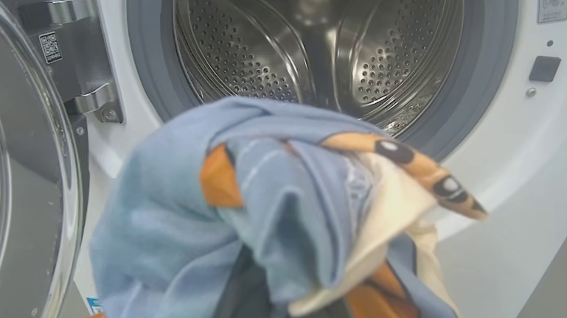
What's the distance from my viewpoint to the spot at pixel (x=262, y=6)?
57.3 cm

Determine whether the steel drum at (x=322, y=6) is positioned at a distance of less than 23 cm from the camera. Yes or no?
no

How much extra distance from the camera does the spot at pixel (x=358, y=64) have compared with the spot at pixel (x=505, y=167)?
27.5 cm

I need the actual distance from the steel drum at (x=322, y=6) to the spot at pixel (x=505, y=167), not the on-screen one.
36.0 cm

Find the depth of the spot at pixel (x=532, y=232).
38.5 cm

Which is nearer in depth, the spot at pixel (x=343, y=84) or the spot at pixel (x=124, y=27)?
the spot at pixel (x=124, y=27)

Find the depth of the spot at pixel (x=398, y=37).
61.1 cm

